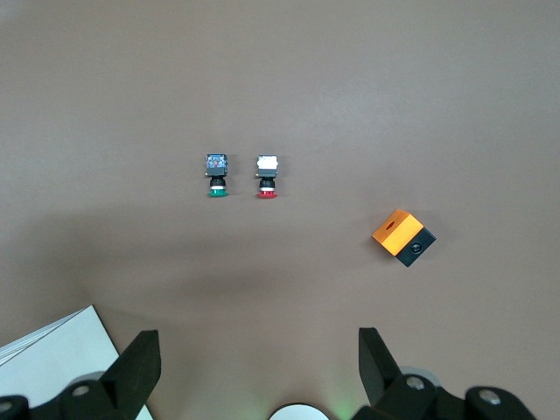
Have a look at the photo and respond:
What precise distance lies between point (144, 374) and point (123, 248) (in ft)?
2.001

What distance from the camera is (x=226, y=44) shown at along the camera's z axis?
24.47 inches

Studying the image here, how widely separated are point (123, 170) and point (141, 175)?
0.036 m

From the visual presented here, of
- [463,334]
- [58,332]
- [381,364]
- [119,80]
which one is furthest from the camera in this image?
[463,334]

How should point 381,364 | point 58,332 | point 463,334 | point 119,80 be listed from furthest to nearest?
point 463,334 > point 119,80 > point 58,332 > point 381,364

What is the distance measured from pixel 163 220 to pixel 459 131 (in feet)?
1.947

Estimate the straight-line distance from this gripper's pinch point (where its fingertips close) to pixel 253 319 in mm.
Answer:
557

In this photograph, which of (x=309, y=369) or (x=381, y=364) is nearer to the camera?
(x=381, y=364)

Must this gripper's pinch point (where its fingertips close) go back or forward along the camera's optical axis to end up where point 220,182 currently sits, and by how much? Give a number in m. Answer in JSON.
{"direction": "forward", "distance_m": 0.472}

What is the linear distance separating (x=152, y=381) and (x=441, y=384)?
740mm

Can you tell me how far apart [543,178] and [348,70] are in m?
0.421

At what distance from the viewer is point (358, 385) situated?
0.707 m

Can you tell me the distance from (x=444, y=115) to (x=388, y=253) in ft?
0.916

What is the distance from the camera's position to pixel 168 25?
620 mm

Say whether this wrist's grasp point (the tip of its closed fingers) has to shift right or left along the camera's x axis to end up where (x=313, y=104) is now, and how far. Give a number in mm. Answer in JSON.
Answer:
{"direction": "right", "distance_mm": 70}

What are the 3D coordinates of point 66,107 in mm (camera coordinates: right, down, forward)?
(-416, -201, 648)

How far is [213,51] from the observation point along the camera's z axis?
624mm

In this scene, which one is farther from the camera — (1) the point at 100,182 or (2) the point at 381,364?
(1) the point at 100,182

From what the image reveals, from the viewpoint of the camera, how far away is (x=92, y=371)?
2.031 feet

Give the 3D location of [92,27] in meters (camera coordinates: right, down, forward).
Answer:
(-0.354, -0.343, 0.626)

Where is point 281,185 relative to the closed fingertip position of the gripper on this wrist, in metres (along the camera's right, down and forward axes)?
(0.009, -0.110, 0.491)

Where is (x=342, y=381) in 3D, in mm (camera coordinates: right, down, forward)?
(127, 358, 707)

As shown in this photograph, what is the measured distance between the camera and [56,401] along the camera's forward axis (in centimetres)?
10.6

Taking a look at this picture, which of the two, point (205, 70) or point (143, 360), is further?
point (205, 70)

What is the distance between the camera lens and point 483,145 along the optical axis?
629 mm

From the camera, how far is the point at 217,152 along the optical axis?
651 millimetres

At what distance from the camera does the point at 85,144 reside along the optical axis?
657 millimetres
